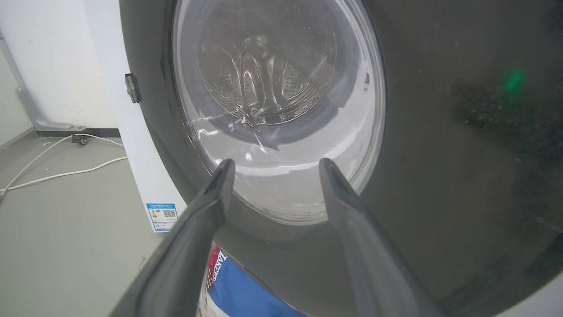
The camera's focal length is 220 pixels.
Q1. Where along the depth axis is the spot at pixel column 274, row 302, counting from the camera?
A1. Roughly 0.411 meters.

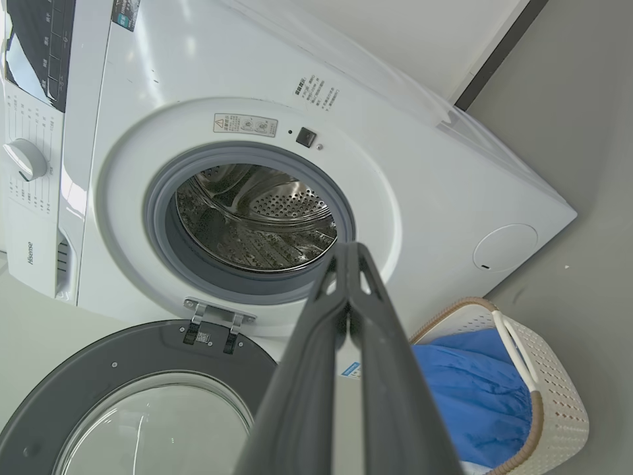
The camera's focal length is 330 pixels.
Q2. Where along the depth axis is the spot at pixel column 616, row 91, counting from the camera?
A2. Roughly 0.541 meters.

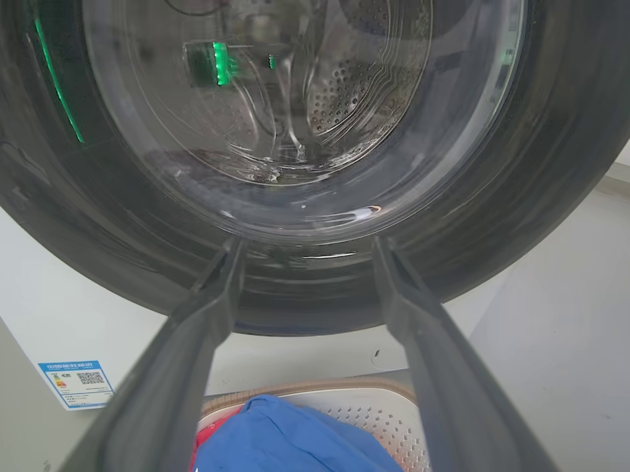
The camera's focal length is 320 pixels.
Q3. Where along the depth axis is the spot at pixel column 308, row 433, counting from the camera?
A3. Roughly 0.347 meters.

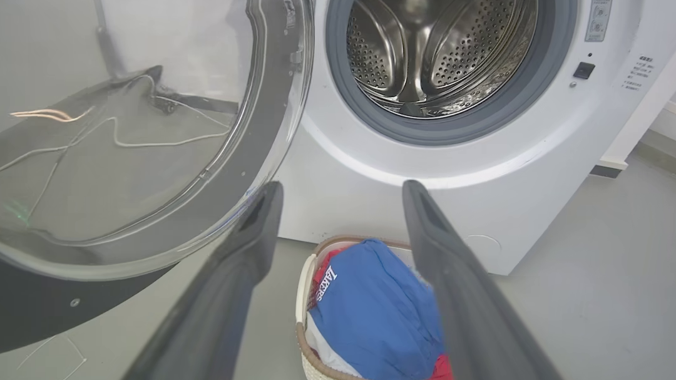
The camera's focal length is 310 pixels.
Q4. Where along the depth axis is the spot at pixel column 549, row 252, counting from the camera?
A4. Roughly 0.820 meters.

